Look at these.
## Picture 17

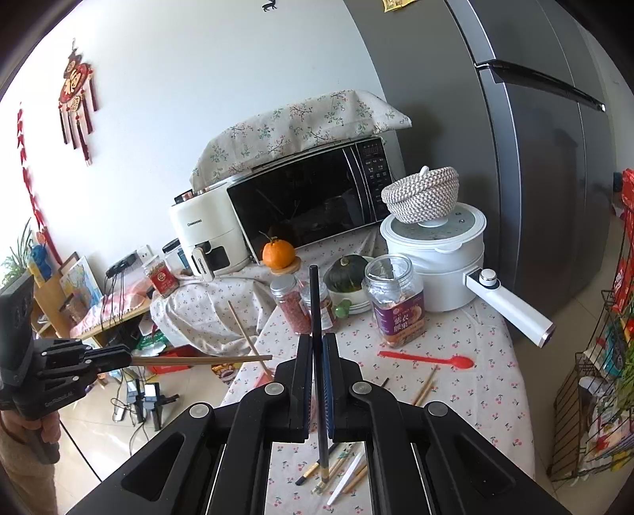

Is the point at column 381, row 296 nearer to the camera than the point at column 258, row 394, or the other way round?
the point at column 258, row 394

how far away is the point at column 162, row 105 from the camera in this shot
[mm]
roughly 664 mm

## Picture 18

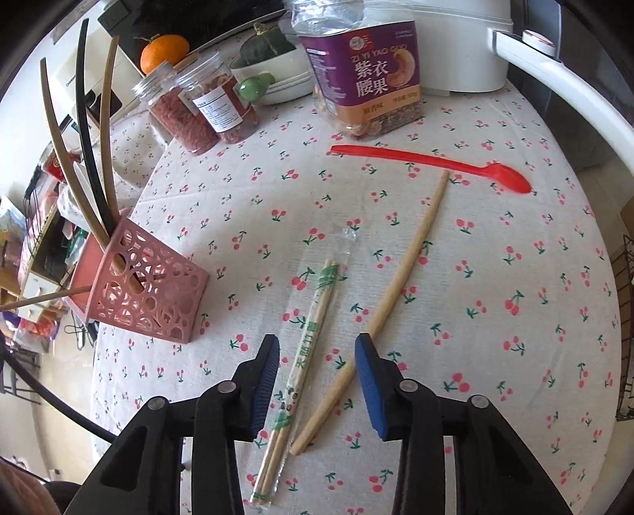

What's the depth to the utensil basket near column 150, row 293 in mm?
roughly 142 mm

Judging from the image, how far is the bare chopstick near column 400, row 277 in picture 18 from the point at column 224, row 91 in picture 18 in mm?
roughly 260 mm

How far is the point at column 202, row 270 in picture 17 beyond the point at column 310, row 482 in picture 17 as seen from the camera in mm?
roughly 422 mm

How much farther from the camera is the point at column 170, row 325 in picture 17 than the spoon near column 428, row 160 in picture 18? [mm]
600 mm

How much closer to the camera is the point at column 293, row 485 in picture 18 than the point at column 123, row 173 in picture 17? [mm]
654 mm

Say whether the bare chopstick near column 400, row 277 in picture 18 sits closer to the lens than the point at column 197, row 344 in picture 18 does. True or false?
true

